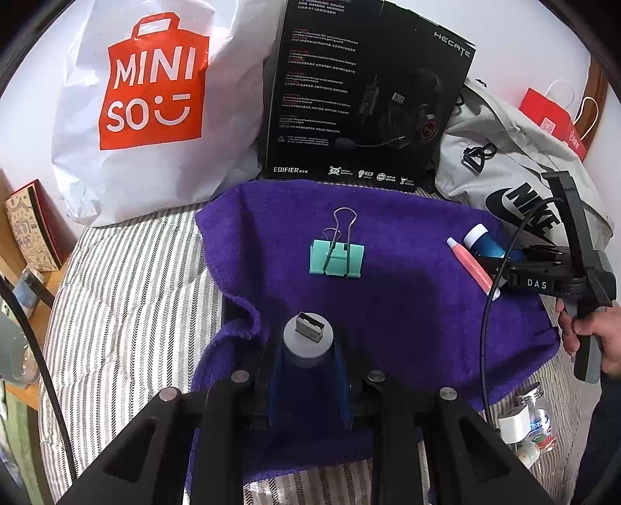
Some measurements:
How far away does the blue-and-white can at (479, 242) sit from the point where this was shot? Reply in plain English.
It's 8.7 in away.
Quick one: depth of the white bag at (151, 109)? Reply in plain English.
Its depth is about 4.3 in.
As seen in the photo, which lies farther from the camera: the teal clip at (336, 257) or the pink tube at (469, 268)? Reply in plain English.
Probably the pink tube.
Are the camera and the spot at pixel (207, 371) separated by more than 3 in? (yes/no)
yes
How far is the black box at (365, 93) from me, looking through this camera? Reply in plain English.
Roughly 7.4 in from the viewpoint.
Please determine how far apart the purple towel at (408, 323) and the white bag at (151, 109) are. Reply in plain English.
roughly 9.8 in
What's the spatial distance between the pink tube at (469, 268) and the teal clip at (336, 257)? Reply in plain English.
Roughly 6.3 in in a straight line.
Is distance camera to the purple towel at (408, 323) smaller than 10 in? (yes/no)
yes
